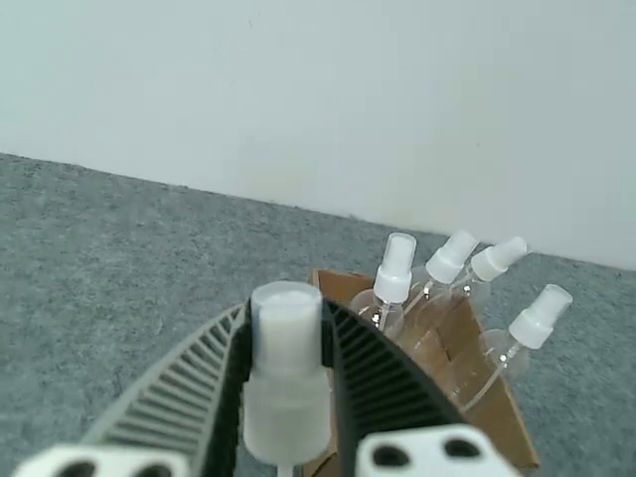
Depth to the cardboard box seen at x=497, y=407, please.
Answer: ~0.313 m
Depth to the pale wall seen at x=318, y=89, please.
Answer: ~0.433 m
Depth to the spot at x=567, y=367, please.
Answer: ~0.410 m
